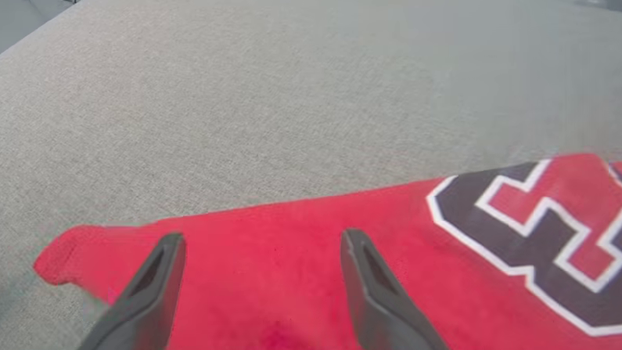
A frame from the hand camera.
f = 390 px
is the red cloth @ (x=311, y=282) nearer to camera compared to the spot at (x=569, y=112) Yep
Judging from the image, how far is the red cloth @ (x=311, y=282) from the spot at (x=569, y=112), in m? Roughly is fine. Roughly 0.18 meters
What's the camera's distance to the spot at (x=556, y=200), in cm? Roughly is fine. Roughly 14 centimeters
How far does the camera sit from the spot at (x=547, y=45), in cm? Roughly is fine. Roughly 29 centimeters
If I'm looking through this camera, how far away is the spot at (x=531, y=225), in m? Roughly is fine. Roughly 0.14 meters
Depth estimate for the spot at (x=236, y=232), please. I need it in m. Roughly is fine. Roughly 0.17 meters
